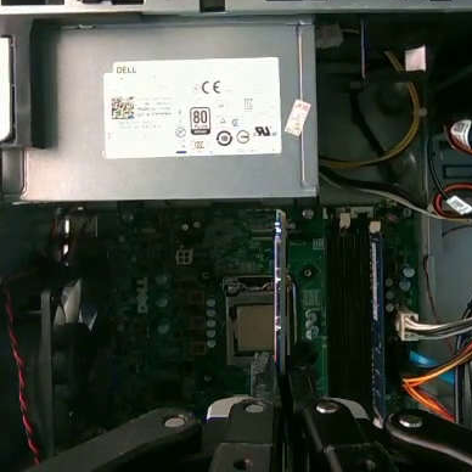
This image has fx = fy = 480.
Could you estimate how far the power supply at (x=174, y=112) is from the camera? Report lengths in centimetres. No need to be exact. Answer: The power supply at (x=174, y=112) sits about 21 centimetres away.
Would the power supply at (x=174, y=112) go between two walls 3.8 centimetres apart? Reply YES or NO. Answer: NO
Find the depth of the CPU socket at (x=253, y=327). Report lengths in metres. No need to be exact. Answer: About 0.35 metres.
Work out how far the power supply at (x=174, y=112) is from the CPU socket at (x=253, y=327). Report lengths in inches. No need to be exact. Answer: About 8 inches apart.
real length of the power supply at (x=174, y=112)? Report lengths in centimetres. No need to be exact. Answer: I'd say 12 centimetres.
